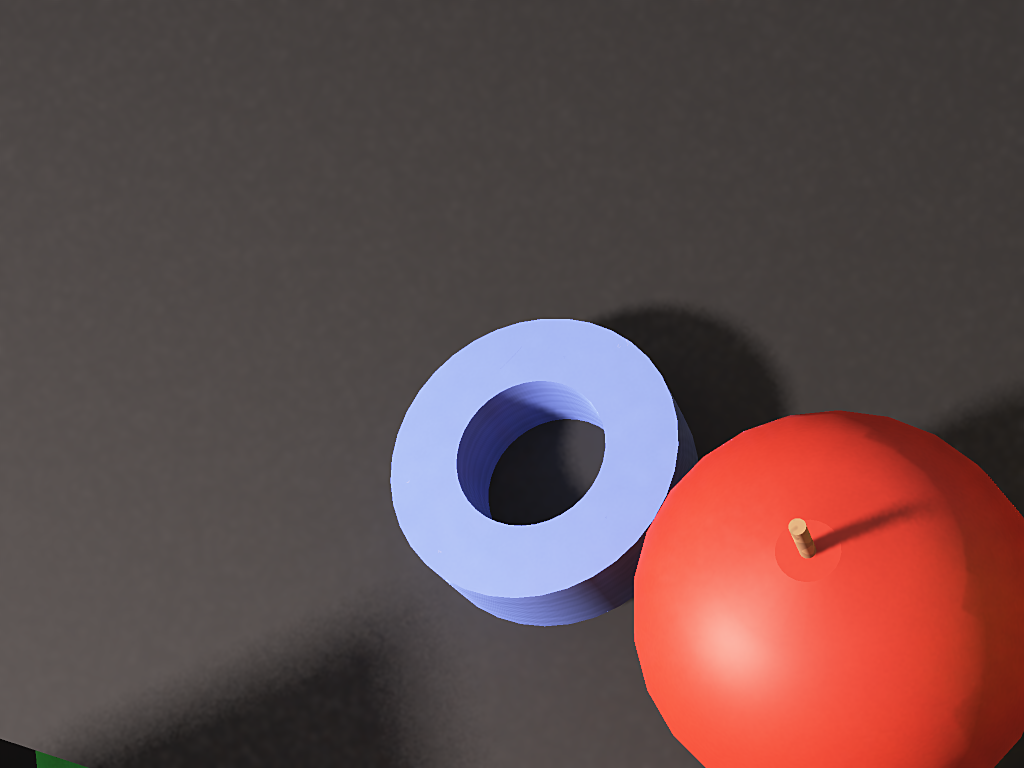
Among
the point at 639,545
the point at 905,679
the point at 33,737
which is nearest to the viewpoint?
the point at 905,679

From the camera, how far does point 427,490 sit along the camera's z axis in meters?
0.274

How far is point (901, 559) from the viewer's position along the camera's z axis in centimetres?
19.3

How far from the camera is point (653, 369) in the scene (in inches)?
10.57

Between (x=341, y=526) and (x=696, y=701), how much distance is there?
11.8cm

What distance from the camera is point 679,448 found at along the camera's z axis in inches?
10.23

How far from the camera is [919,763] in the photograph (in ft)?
0.636

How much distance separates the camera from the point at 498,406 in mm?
282

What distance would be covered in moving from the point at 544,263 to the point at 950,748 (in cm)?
15.5

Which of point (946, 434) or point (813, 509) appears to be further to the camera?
point (946, 434)

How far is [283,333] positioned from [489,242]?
57 millimetres

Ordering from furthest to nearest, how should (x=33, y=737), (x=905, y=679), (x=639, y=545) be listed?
1. (x=33, y=737)
2. (x=639, y=545)
3. (x=905, y=679)

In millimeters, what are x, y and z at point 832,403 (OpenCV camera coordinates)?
(66, 4, 273)

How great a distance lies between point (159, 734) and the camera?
291mm

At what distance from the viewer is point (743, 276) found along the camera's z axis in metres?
0.293

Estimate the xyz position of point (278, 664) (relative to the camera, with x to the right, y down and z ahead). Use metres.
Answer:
(-0.051, 0.061, 0.289)

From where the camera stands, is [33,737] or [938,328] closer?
[938,328]

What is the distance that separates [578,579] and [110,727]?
0.118 metres

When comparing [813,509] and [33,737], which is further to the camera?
[33,737]

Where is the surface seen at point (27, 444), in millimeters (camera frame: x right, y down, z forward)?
(-125, 16, 343)

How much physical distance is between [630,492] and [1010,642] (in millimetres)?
83

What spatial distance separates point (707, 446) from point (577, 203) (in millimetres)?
73

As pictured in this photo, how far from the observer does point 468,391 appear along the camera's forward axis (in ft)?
0.922
